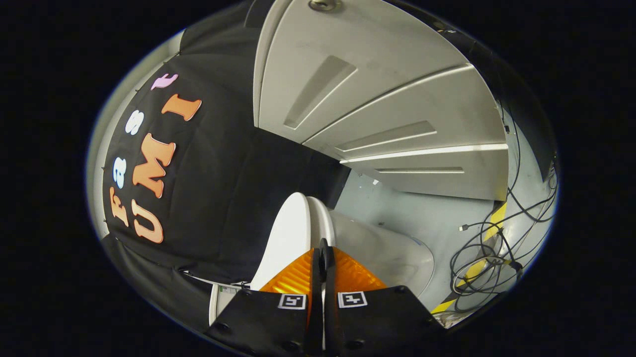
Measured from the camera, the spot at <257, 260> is 1.117 meters away.
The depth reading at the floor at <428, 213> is 0.500 meters.
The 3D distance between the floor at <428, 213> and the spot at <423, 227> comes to 0.061 meters.
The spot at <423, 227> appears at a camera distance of 0.492 meters.
